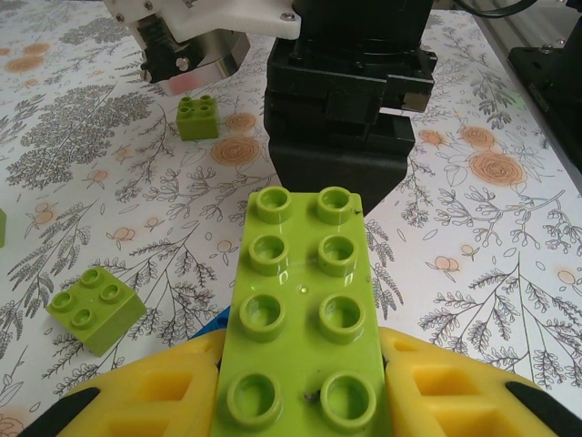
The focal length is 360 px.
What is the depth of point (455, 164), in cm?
27.1
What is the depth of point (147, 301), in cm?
19.6
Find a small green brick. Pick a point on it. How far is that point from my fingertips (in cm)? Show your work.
Where the fingertips would meet: at (300, 348), depth ≈ 9.4 cm
Small green brick: at (100, 307), depth ≈ 17.3 cm
Ahead = object depth − fingertip depth = 17.3 − 9.4 = 7.9 cm
Right of the fingertips ≈ -9.7 cm
Down from the fingertips ≈ 0.9 cm
Straight-line distance = √(ahead² + right² + down²) = √(7.9² + (-9.7)² + 0.9²) = 12.5 cm
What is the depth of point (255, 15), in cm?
13.6
